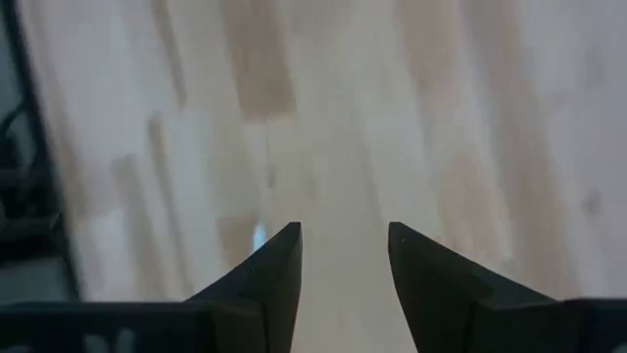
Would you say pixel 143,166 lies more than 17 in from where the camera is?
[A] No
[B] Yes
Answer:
A
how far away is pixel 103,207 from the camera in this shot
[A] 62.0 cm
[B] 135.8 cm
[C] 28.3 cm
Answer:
C
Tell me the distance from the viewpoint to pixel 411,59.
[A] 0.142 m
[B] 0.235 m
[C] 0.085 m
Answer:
B
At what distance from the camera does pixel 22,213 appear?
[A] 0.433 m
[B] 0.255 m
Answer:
B
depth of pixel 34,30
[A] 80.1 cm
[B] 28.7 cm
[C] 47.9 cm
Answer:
B
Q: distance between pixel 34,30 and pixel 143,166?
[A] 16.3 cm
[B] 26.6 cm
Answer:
A
